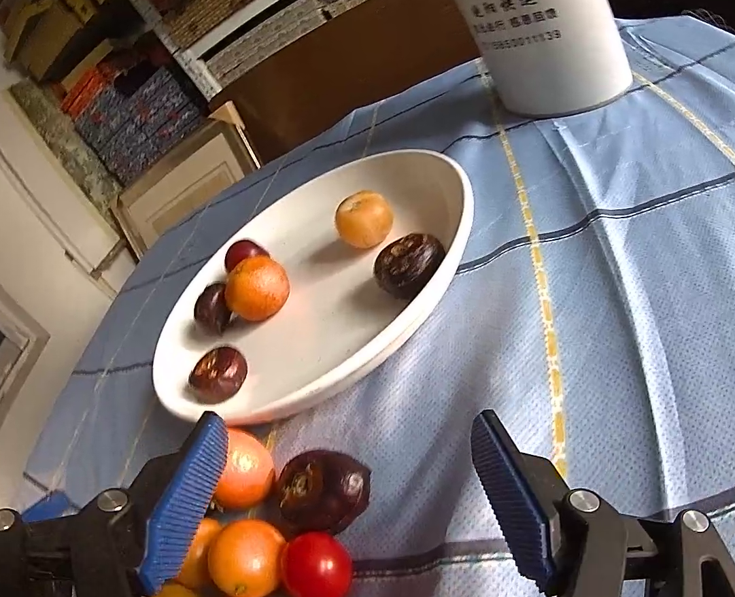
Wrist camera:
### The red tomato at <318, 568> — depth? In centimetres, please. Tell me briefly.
Around 12.9 centimeters.

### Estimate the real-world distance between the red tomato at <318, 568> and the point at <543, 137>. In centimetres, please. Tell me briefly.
32.7 centimeters or so.

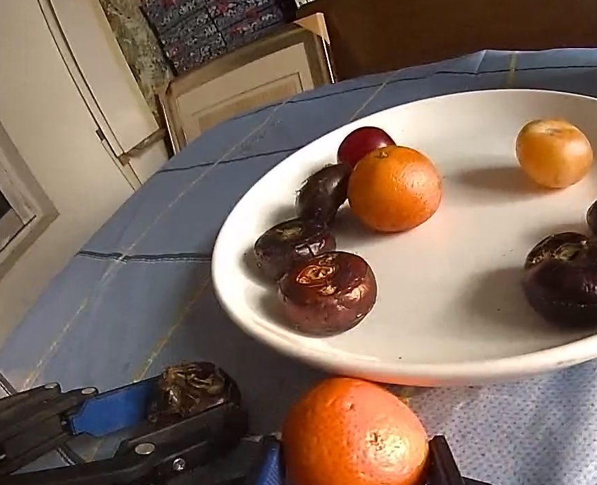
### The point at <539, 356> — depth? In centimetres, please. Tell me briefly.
Around 9.2 centimeters.

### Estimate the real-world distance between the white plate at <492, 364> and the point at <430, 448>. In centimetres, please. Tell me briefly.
2.9 centimeters or so.

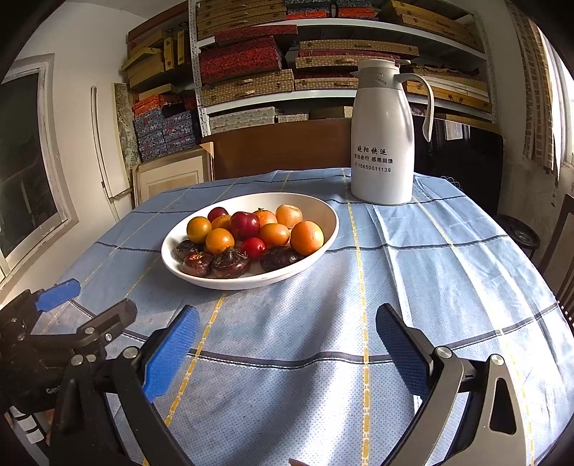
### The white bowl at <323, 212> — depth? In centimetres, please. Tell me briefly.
Around 33.6 centimeters.

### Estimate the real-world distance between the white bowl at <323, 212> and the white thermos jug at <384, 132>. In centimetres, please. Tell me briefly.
19.6 centimeters or so.

